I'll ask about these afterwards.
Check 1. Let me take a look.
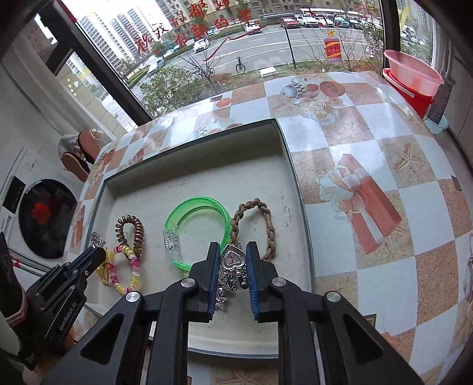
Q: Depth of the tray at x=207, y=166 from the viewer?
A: 21.8 centimeters
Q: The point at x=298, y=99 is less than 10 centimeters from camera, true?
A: no
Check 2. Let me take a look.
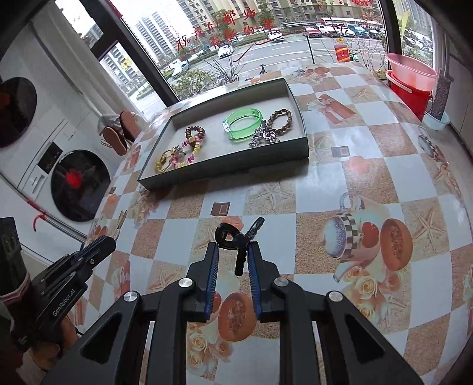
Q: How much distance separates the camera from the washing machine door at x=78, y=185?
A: 88.4 centimeters
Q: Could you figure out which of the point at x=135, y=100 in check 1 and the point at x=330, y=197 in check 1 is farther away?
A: the point at x=135, y=100 in check 1
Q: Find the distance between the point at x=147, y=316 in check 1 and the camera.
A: 6.1 centimeters
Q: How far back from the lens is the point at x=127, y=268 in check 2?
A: 24.8 centimeters
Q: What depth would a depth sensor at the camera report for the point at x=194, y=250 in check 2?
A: 21.7 centimeters
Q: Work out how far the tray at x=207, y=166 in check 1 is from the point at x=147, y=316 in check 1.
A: 18.3 centimeters
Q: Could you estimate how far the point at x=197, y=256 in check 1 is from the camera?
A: 17.0 centimeters
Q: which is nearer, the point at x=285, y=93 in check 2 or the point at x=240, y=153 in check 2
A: the point at x=240, y=153 in check 2
